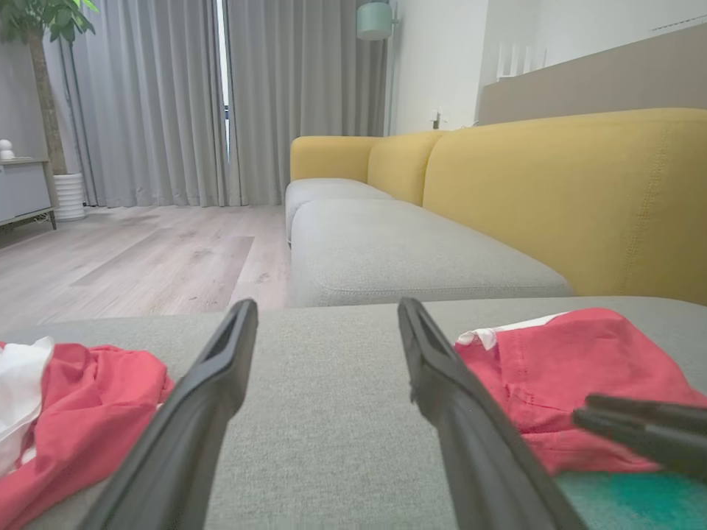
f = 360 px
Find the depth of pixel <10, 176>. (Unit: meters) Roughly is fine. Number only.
1.96
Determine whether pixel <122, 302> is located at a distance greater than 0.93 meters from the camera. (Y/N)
Y
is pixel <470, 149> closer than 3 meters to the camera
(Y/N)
Y
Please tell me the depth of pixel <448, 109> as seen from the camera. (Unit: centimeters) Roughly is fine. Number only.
219
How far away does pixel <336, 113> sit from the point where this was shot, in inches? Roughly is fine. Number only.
139
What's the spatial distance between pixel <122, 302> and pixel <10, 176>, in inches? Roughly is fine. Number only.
58
